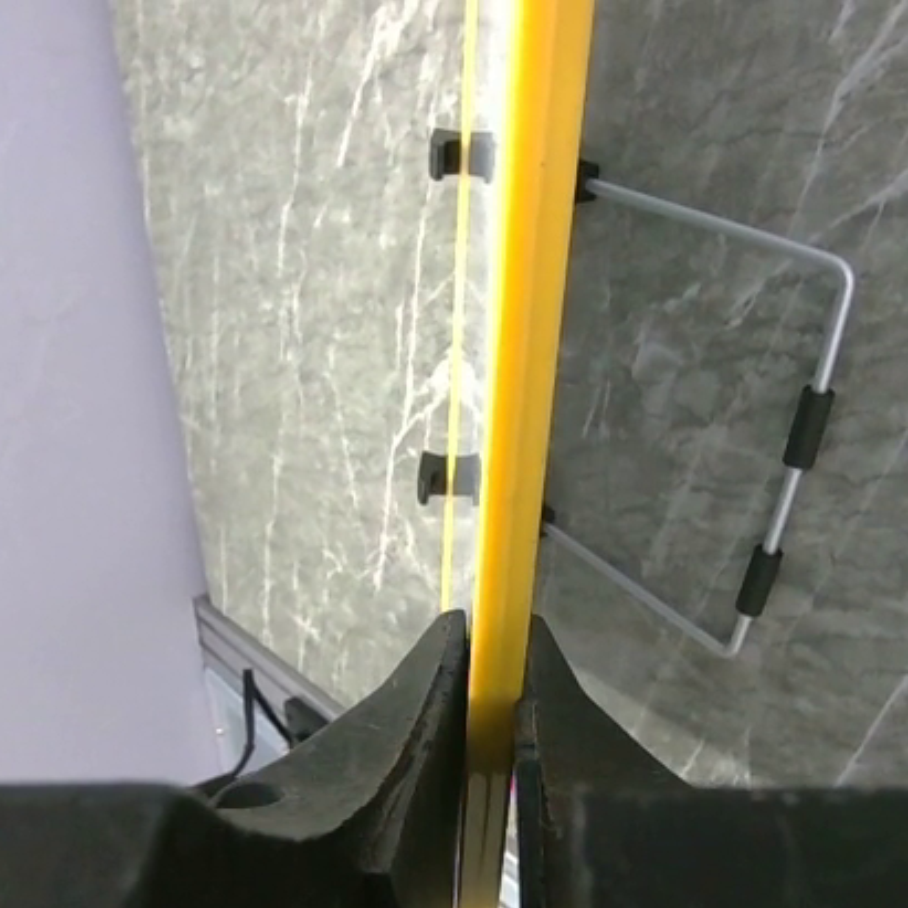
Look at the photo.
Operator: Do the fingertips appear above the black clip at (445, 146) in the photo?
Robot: no
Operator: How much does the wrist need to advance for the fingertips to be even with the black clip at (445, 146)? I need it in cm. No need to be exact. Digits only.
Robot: 29
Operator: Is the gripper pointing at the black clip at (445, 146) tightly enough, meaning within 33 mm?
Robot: no
